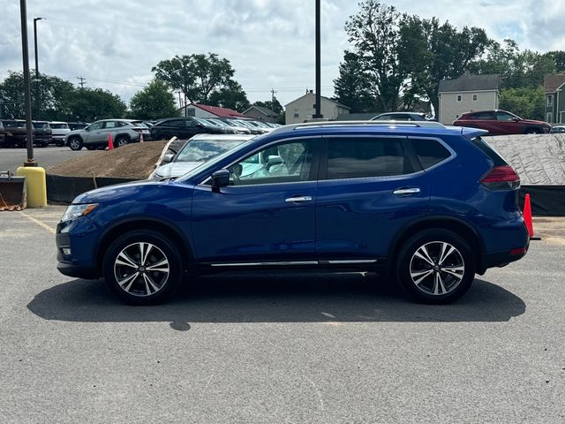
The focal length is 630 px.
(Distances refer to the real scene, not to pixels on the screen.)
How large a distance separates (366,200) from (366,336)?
146 centimetres

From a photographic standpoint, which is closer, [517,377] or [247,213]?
[517,377]

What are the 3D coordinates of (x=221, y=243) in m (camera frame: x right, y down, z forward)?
(-0.60, 0.31, 6.19)

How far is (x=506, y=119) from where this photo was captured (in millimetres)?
27234

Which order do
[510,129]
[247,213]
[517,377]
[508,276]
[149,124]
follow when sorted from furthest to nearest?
[149,124] > [510,129] > [508,276] > [247,213] > [517,377]

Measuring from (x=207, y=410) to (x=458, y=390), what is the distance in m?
1.67

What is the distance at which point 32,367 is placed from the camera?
4.63 metres

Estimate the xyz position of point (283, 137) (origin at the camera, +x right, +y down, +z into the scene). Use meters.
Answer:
(0.01, -0.76, 6.37)

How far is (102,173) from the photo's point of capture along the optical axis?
18.0 m

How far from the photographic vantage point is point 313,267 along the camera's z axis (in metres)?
6.27

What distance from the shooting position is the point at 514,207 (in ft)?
20.8

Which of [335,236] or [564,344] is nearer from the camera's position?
[564,344]

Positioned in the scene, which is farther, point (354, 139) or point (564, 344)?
point (354, 139)

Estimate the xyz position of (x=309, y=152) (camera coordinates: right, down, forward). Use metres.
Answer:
(0.27, -0.60, 6.36)

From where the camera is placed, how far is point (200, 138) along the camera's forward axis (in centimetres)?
1369

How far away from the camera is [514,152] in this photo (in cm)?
1628

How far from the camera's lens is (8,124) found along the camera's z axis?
36562 mm

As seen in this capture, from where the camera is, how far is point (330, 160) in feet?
20.8

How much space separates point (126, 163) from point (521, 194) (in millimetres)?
11094

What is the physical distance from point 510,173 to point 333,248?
1961 millimetres

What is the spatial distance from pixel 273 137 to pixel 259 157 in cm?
26

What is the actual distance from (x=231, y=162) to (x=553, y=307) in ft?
11.5

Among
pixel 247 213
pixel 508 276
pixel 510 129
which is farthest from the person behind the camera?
pixel 510 129
